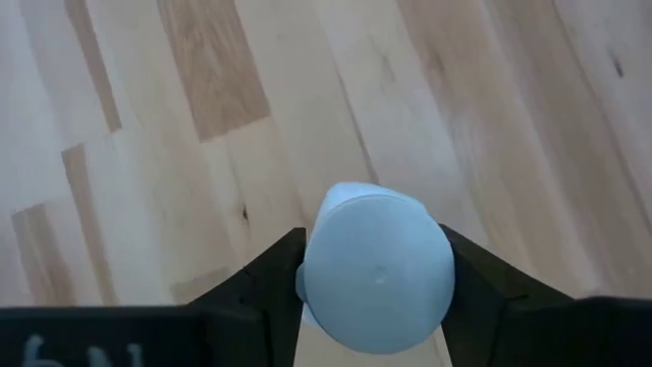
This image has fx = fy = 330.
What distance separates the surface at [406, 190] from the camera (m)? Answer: 0.179
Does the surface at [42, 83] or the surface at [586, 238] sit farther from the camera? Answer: surface at [42, 83]
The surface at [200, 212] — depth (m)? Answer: 0.190
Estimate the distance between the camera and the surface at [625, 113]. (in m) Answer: 0.169
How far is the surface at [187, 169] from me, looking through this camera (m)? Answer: 0.193
